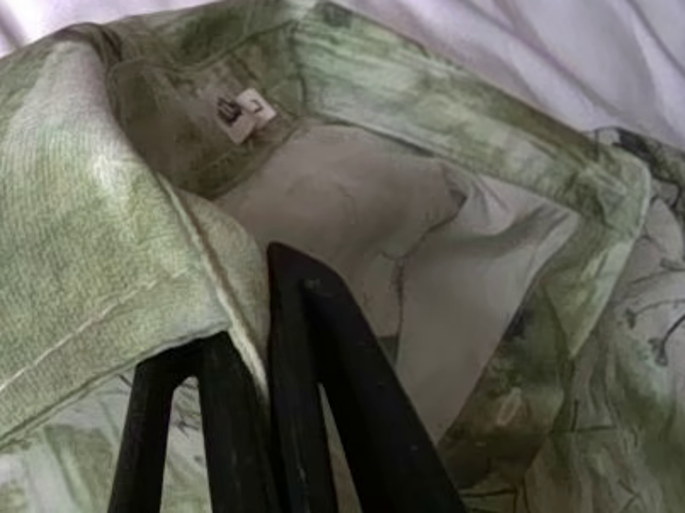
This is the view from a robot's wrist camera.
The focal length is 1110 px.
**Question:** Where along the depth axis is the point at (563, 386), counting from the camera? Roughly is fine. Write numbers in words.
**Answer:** three hundred seventy-four millimetres

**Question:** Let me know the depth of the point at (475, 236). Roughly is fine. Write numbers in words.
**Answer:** three hundred fifty-nine millimetres

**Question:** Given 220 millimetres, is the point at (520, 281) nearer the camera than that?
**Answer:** no

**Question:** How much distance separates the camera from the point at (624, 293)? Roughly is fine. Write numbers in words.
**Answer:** four hundred forty-nine millimetres

